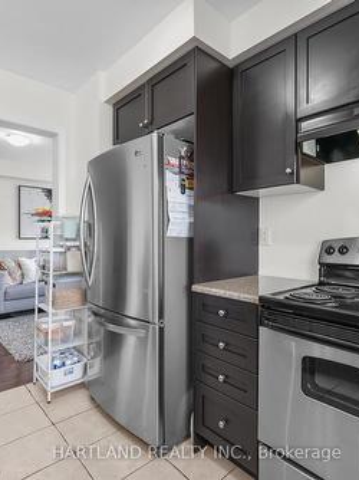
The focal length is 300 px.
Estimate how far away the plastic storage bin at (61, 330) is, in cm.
234.6
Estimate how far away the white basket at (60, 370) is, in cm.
224.2
